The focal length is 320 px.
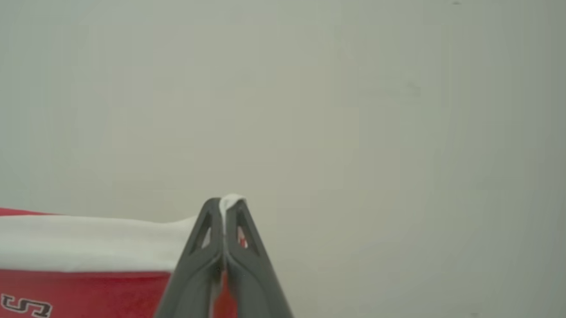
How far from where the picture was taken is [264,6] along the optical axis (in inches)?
15.41

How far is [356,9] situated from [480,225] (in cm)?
29.0

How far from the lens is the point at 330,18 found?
392 mm

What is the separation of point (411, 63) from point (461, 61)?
5.2 centimetres

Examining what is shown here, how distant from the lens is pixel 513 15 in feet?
1.264

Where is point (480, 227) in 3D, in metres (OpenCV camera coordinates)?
(0.227, 0.080, 0.397)

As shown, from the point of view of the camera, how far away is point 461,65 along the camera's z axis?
0.389 metres

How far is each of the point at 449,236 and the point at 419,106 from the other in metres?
0.158

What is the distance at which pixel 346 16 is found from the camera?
39.1 centimetres

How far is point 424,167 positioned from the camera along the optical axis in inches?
15.59

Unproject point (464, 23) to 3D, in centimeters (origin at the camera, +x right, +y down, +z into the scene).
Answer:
(20.1, -15.2, 38.7)

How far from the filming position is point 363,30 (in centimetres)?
39.2

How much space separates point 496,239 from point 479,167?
88mm

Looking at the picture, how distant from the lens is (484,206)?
1.296ft

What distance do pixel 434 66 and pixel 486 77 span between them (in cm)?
5.7

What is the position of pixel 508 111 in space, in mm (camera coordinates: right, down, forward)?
(250, -53, 391)

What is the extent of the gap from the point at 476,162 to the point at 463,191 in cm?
3.6

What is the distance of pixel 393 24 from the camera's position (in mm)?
390
